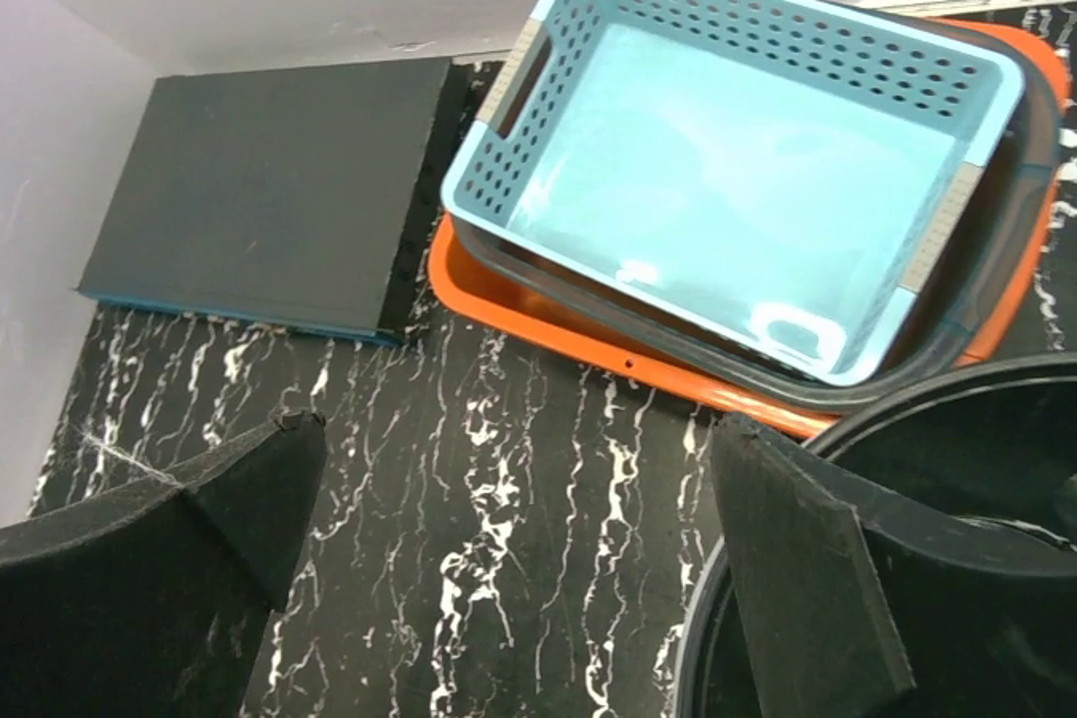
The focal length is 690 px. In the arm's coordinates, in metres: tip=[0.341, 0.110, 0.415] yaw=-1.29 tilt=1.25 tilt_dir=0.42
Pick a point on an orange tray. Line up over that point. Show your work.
Orange tray: at (474, 291)
Where the gripper would land: (754, 538)
Gap right in the image ≈ -0.183 m
Gap up in the image ≈ 0.192 m
Image right, in the arm's axes = (cos(yaw), sin(yaw)) = (cos(-1.29), sin(-1.29)) = (0.277, -0.961)
Image up, in the arm's axes = (-sin(yaw), cos(yaw)) = (0.961, 0.277)
Move = gap right · image right + gap up · image up = -0.183 · (0.277, -0.961) + 0.192 · (0.961, 0.277) = (0.134, 0.229) m
New position = tip + move = (0.341, 0.110) + (0.134, 0.229) = (0.475, 0.339) m
Distance to move = √(0.134² + 0.229²) = 0.265 m
Lined up to begin with (within 0.02 m)? 0.265 ≥ 0.02, so no
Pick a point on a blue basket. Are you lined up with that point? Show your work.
Blue basket: at (733, 139)
Where the gripper would land: (754, 538)
Gap right in the image ≈ 0.026 m (as if seen from straight overhead; perspective puts the point's pixel left of the landing spot)
Gap up in the image ≈ 0.275 m
Image right, in the arm's axes = (cos(yaw), sin(yaw)) = (cos(-1.29), sin(-1.29)) = (0.277, -0.961)
Image up, in the arm's axes = (-sin(yaw), cos(yaw)) = (0.961, 0.277)
Move = gap right · image right + gap up · image up = 0.026 · (0.277, -0.961) + 0.275 · (0.961, 0.277) = (0.271, 0.051) m
New position = tip + move = (0.341, 0.110) + (0.271, 0.051) = (0.612, 0.161) m
Distance to move = √(0.271² + 0.051²) = 0.276 m
Lined up (within 0.02 m)? 0.276 ≥ 0.02, so no
